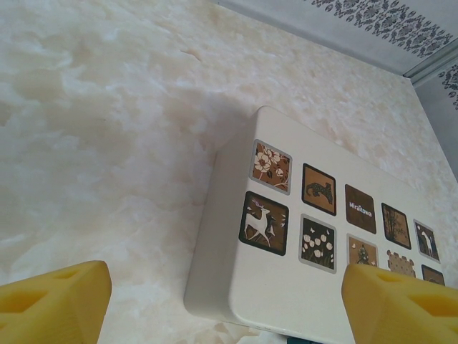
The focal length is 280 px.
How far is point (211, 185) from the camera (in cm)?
28.7
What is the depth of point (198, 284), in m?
0.220
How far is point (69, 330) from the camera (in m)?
0.071
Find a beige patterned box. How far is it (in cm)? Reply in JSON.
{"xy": [286, 287], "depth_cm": 19.3}
